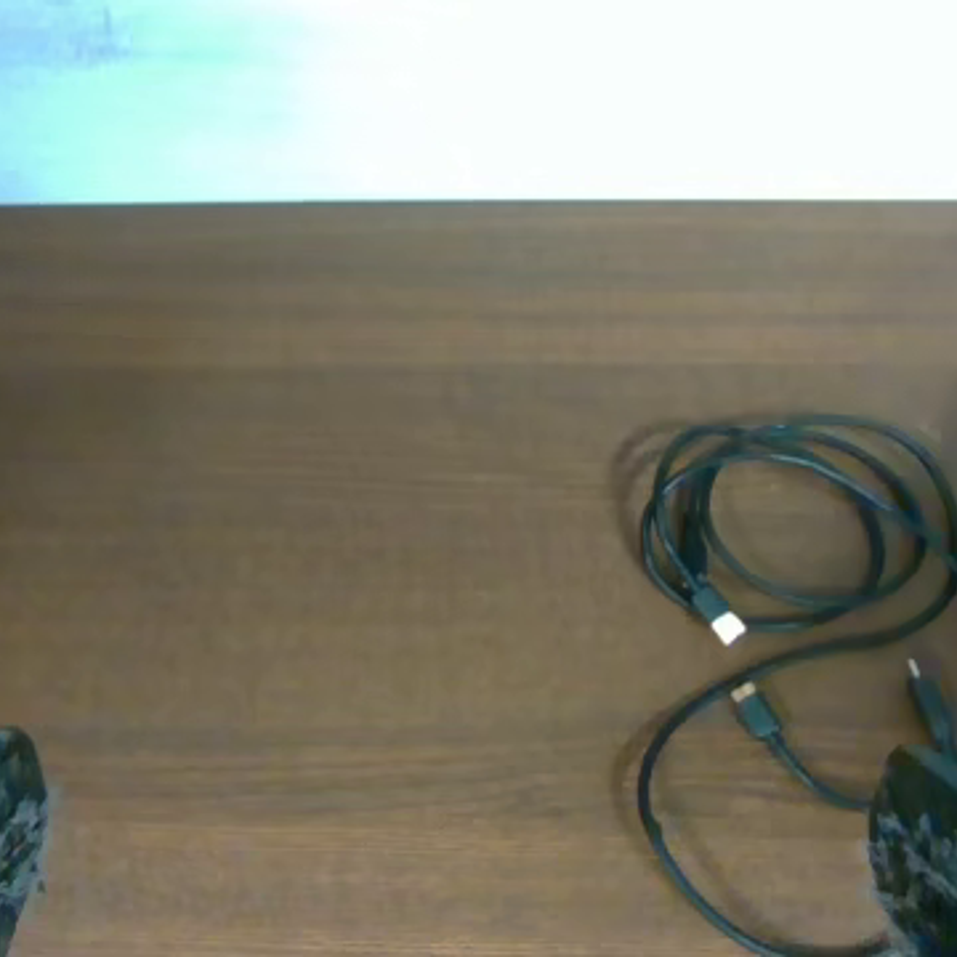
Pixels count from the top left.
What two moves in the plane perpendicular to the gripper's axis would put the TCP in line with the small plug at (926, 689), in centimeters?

Move 23.4 centimeters right and 22.1 centimeters down.

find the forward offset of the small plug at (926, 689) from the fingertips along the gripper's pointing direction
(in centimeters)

Something like 28.2 centimeters.

